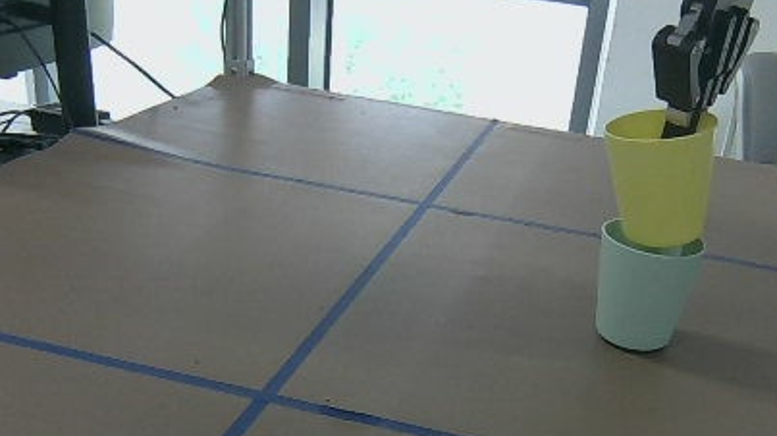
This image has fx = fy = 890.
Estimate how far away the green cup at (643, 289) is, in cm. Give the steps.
Physical span ≈ 6.6 cm
Endpoints: (598, 279), (686, 300)
Span in pixels = √((686 - 598)² + (300 - 279)²) = 90 px
Distance from the camera = focal length × physical span / span in pixels = 890 × 6.6 / 90 = 65.3 cm
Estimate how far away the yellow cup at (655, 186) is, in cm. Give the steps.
Physical span ≈ 9.7 cm
Endpoints: (650, 245), (662, 109)
Span in pixels = √((662 - 650)² + (245 - 109)²) = 137 px
Distance from the camera = focal length × physical span / span in pixels = 890 × 9.7 / 137 = 63.0 cm
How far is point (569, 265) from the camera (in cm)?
80.9
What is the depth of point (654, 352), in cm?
67.8
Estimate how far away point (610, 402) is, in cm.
60.4
